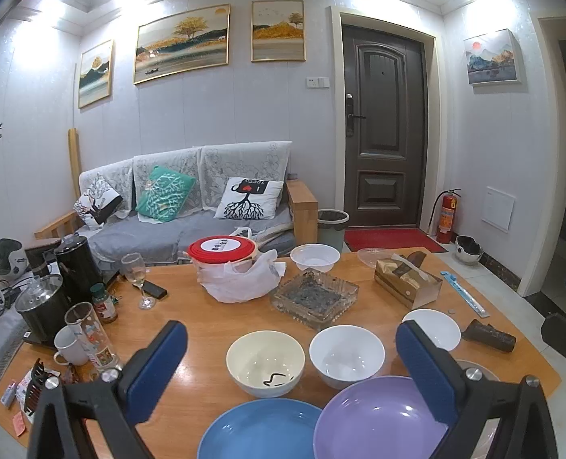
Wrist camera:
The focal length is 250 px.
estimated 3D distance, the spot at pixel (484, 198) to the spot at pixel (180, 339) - 7.2 ft
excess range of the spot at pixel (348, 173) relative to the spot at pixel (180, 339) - 6.6 ft
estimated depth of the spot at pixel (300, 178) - 6.2 ft
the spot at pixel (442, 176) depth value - 6.4 ft
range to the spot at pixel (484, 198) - 4.9 ft
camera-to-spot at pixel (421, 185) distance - 7.2 ft
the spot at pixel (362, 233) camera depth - 7.2 ft
